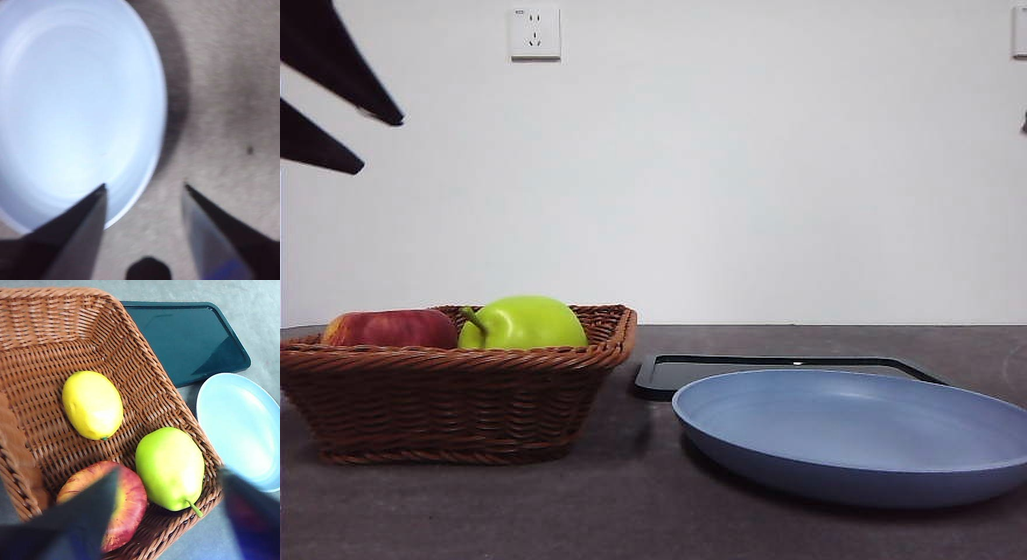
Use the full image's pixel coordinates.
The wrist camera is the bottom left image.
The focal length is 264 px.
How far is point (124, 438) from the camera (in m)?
0.32
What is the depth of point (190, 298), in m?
0.53
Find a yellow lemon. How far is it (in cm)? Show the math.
Pixel: (93, 404)
Endpoints: (86, 371), (100, 439)
Apparent size = sqrt((100 - 86)^2 + (439 - 371)^2) = 69 px
Real size ≈ 7.3 cm
Distance = focal length * real size / apparent size = 264 * 7.3 / 69 = 27.9 cm
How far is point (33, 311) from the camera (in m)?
0.29
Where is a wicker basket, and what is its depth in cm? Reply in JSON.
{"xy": [36, 321], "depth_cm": 30.2}
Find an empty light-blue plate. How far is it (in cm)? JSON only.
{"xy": [244, 429], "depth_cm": 44.0}
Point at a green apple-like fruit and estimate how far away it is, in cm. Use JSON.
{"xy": [169, 466], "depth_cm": 24.8}
